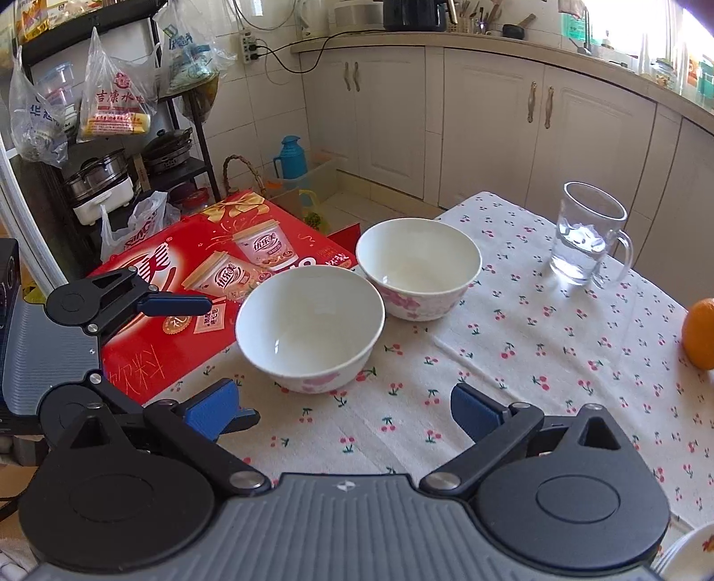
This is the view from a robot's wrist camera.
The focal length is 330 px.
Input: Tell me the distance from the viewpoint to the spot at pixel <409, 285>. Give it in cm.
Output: around 32.7 centimetres
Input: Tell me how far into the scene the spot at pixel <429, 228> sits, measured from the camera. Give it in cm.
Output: around 31.5 centimetres
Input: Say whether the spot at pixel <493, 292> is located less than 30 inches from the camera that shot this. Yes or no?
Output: yes
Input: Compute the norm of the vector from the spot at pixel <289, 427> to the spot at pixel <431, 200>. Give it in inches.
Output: around 51.5 inches
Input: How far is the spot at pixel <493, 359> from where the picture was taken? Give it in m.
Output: around 0.259 metres
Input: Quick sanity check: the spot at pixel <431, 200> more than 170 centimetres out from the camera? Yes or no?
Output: no
